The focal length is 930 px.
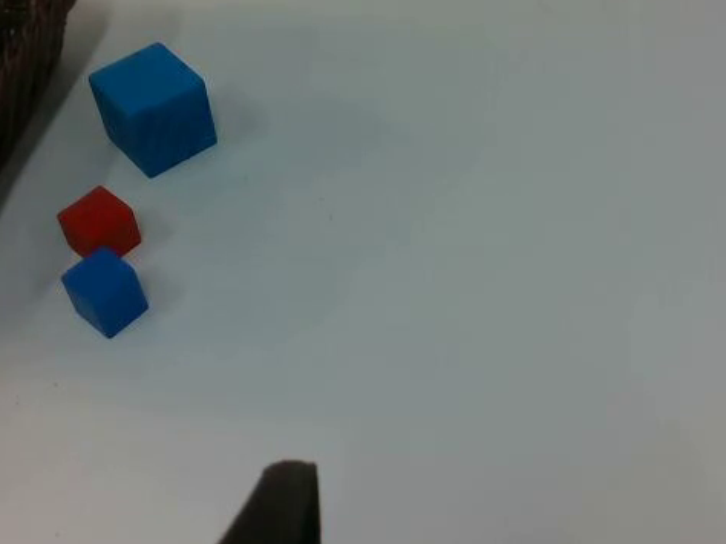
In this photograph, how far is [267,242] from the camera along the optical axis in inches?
20.73

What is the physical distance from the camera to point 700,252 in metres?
0.511

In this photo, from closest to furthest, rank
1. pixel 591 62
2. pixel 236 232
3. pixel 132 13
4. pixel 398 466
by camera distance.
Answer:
pixel 398 466, pixel 236 232, pixel 591 62, pixel 132 13

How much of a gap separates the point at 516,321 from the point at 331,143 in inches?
6.86

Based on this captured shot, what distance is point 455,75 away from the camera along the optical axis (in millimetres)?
619

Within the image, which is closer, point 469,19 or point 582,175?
point 582,175

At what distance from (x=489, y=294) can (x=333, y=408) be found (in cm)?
10.7

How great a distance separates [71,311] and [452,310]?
0.203 metres

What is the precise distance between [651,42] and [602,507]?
1.155 ft

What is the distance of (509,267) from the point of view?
0.508 metres

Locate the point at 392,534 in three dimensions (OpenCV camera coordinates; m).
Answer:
(0.013, 0.115, 0.410)

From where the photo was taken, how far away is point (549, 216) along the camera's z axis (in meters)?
0.532

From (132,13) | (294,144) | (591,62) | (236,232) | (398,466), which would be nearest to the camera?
(398,466)

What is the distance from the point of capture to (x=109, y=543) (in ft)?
1.352

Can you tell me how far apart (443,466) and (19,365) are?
22.1 cm

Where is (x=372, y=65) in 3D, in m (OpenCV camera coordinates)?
(0.007, -0.140, 0.631)

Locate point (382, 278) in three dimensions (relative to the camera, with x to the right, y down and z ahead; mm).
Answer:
(10, 3, 507)

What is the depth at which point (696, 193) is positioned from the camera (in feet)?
1.770

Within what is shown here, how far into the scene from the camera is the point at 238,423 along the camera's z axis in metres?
0.450

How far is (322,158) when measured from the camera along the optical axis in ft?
1.874

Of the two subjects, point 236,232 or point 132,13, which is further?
point 132,13

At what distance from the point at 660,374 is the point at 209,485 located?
22.3cm

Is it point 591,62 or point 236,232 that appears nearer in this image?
point 236,232
